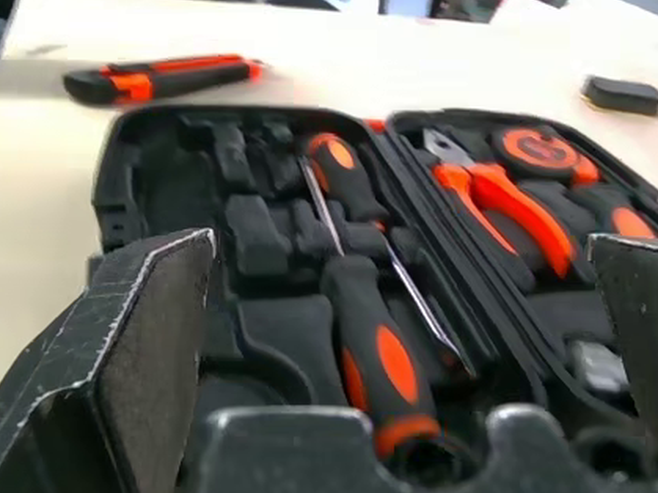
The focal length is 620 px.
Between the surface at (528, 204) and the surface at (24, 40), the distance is 0.391 metres.
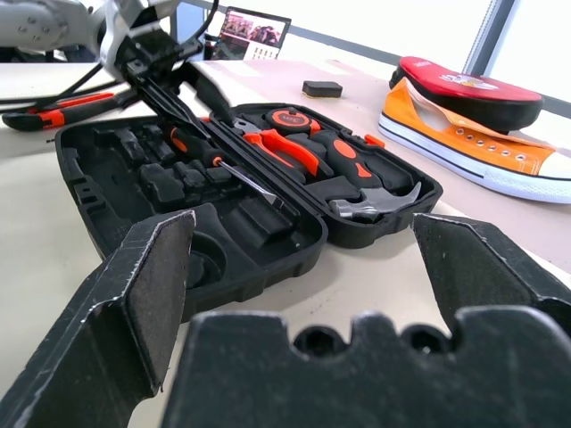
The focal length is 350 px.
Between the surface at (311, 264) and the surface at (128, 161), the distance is 0.192 metres.
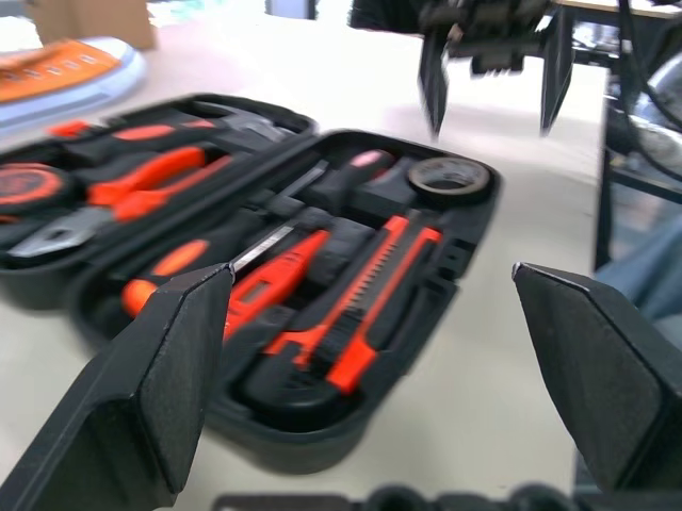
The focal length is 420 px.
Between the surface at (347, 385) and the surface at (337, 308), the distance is 0.041 metres.
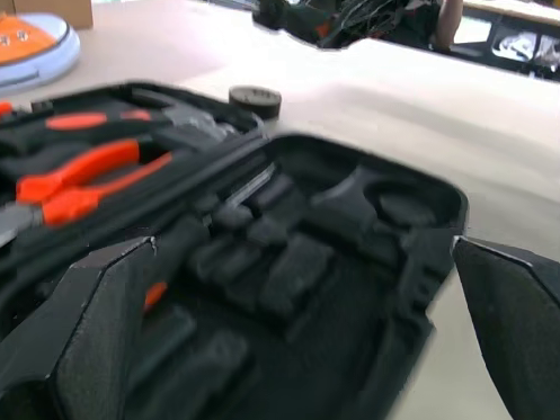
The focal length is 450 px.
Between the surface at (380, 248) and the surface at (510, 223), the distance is 0.125 metres.
